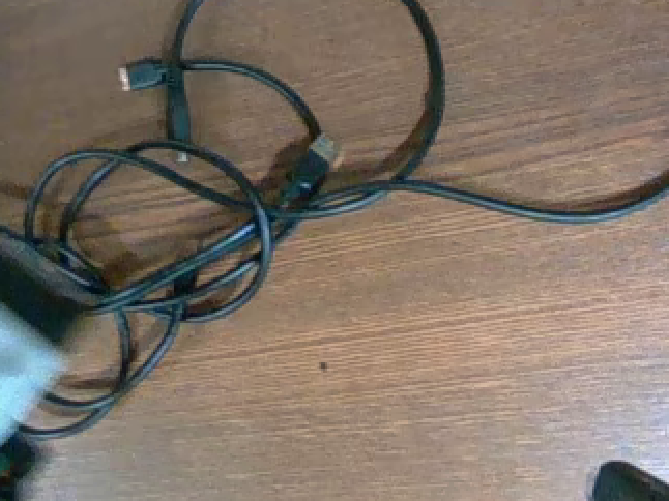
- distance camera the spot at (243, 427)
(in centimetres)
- 35.9 centimetres.
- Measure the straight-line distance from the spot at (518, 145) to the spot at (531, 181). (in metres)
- 0.019 metres.
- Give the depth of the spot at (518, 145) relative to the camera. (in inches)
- 13.7 inches.
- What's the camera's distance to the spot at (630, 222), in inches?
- 13.2 inches.
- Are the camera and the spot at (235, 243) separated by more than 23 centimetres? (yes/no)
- Yes.
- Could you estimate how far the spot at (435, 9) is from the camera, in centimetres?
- 36.4 centimetres.
